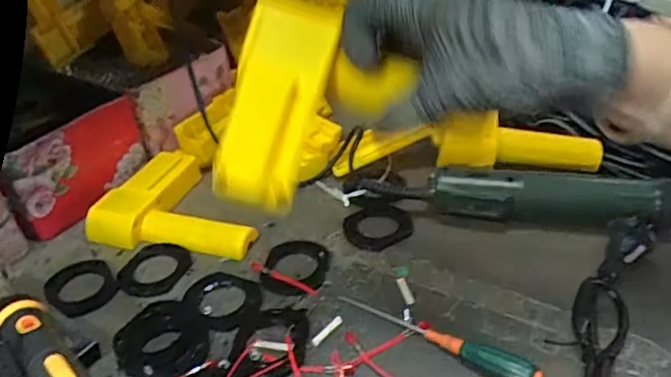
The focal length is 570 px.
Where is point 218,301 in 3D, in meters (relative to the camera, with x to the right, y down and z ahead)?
(-0.087, 0.084, 0.422)

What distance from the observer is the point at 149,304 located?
1.390 feet

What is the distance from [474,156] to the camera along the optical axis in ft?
1.586

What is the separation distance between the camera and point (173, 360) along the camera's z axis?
385mm

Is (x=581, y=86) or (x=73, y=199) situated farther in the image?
(x=73, y=199)

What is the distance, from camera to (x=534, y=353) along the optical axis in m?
0.371

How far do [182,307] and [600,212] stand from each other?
13.12 inches

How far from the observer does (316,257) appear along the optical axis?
455 millimetres

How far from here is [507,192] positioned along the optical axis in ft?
1.536

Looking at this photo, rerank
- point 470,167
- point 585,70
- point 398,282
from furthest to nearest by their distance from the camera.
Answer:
point 470,167
point 398,282
point 585,70

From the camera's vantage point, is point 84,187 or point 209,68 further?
point 209,68

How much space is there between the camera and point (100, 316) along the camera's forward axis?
1.403ft

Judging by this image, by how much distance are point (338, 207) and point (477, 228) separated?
0.121 m

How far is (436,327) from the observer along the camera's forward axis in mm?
385

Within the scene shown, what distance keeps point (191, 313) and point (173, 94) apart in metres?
0.253

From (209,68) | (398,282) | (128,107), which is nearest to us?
(398,282)

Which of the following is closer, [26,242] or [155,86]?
[26,242]

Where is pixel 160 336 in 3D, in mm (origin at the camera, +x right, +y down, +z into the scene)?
(-123, 104, 400)

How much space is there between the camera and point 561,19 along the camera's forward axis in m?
0.276

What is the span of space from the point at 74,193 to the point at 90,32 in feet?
0.852

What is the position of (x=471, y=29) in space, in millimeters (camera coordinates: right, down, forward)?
(64, -74, 267)

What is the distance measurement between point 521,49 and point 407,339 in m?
0.202

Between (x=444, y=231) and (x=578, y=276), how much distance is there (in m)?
0.108
